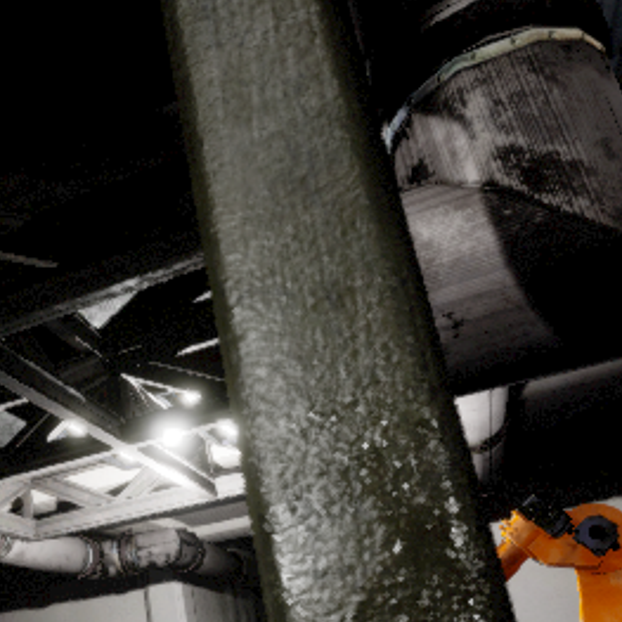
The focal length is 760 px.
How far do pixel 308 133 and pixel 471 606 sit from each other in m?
0.47

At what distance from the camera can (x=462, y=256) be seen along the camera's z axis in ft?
5.54

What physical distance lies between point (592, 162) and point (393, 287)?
113 centimetres

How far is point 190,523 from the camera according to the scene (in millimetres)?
10214

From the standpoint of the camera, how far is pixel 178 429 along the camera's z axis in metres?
5.12

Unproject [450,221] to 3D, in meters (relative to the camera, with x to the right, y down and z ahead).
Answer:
(0.26, -0.16, 1.72)

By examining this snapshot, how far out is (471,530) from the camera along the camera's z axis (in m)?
0.63

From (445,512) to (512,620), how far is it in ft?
0.31

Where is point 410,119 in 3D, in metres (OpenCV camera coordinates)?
(0.20, -0.41, 1.94)

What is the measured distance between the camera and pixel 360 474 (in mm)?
659

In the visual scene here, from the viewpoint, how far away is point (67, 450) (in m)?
5.27

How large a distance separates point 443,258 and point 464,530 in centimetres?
111

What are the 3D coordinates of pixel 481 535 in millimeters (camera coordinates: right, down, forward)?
(133, 184, 630)

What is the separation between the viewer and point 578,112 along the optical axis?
1.79 m

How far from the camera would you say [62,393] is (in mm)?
4453

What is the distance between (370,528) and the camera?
0.64 meters

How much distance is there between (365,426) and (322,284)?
14 centimetres

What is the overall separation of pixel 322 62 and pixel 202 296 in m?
4.42
